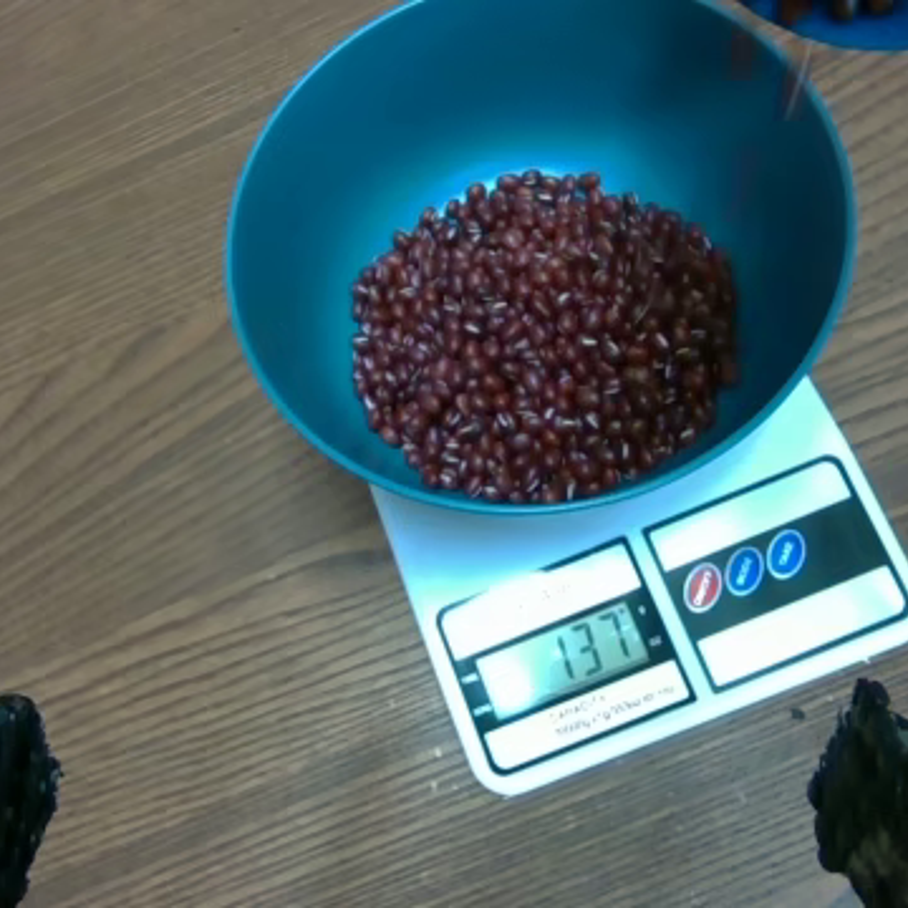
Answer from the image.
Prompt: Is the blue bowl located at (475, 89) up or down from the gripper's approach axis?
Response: Up.

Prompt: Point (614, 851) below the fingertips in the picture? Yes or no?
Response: Yes.

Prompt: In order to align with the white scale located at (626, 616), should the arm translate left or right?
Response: Right.

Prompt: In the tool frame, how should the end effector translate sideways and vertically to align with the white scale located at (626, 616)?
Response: 57 millimetres to the right, then 90 millimetres down.

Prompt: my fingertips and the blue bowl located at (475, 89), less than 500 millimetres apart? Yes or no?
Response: Yes.

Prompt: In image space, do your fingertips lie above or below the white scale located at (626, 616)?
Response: Below.

